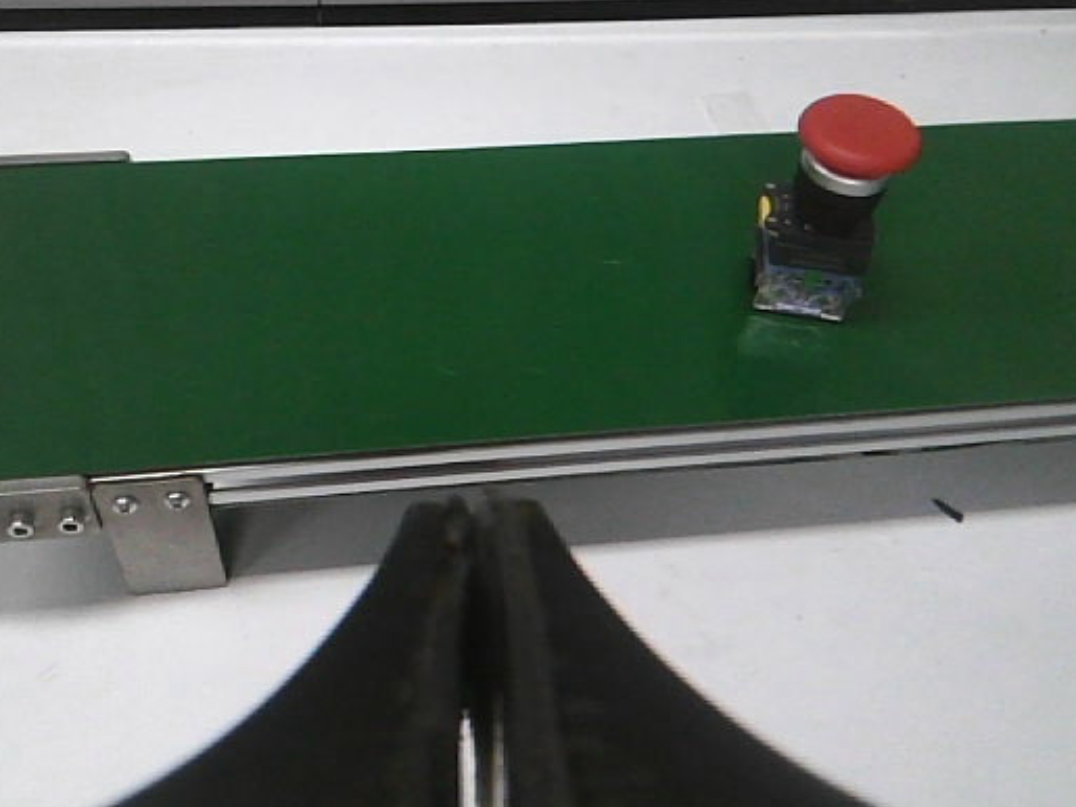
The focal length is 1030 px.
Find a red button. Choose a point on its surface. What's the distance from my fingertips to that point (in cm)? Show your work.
Where the fingertips would meet: at (468, 631), depth ≈ 11.6 cm
Red button: at (857, 134), depth ≈ 33.6 cm
Forward = object depth − fingertip depth = 33.6 − 11.6 = 22.0 cm
Right of the fingertips ≈ 12.6 cm
Down from the fingertips ≈ -9.9 cm
Total distance = √(forward² + right² + down²) = √(22.0² + 12.6² + (-9.9)²) = 27.2 cm
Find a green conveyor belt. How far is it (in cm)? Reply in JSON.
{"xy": [101, 318], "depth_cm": 35.8}
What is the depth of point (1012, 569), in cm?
39.4
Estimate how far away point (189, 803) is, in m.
0.056
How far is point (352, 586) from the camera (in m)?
0.375
